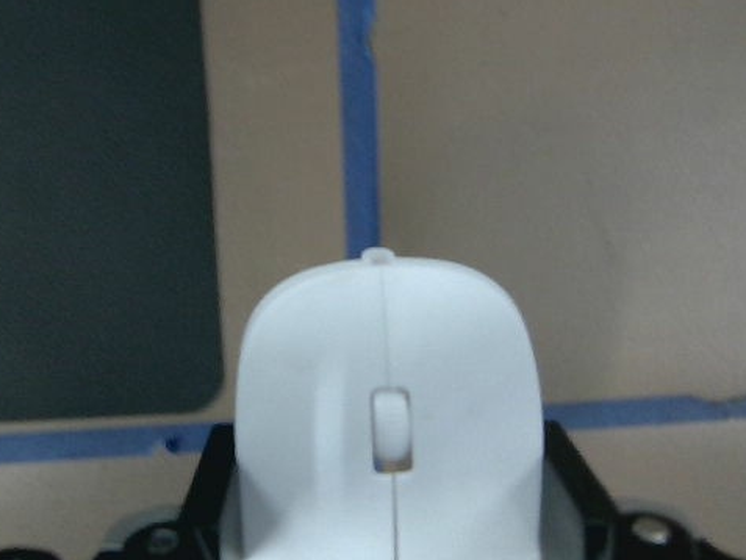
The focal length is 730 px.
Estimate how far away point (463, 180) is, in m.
0.20
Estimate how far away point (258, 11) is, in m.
0.19
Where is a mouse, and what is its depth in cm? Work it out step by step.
Pixel: (387, 424)
Edges: (235, 409), (540, 409)
Size in the image = 540 - 235 = 305 px
Physical size ≈ 5.5 cm
Distance from the camera = focal length * physical size / size in the image = 730 * 5.5 / 305 = 13.2 cm
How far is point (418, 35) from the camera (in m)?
0.19
